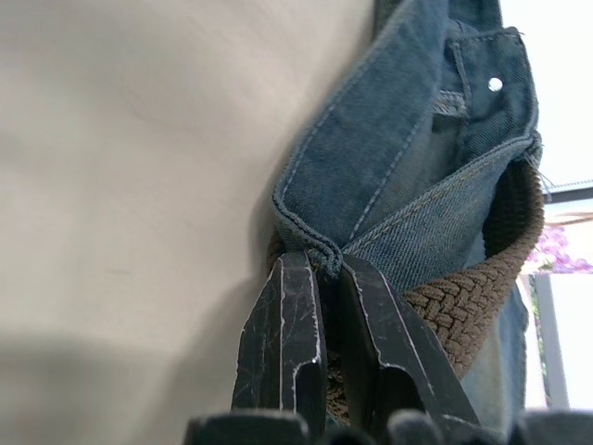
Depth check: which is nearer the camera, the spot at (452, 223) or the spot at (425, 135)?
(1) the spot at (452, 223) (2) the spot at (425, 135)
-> 1
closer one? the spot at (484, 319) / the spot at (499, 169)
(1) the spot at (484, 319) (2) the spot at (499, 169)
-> 1
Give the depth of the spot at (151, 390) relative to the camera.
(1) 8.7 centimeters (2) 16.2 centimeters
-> 1
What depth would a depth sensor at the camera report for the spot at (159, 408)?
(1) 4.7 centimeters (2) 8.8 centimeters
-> 2
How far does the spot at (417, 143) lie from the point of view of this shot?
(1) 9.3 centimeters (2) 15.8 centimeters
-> 2
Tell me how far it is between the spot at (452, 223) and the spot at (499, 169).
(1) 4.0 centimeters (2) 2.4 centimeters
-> 1
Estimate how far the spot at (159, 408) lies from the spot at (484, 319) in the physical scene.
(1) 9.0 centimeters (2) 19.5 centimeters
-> 1
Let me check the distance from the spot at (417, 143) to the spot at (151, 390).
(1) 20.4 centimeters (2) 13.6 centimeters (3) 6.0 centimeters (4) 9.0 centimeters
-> 2
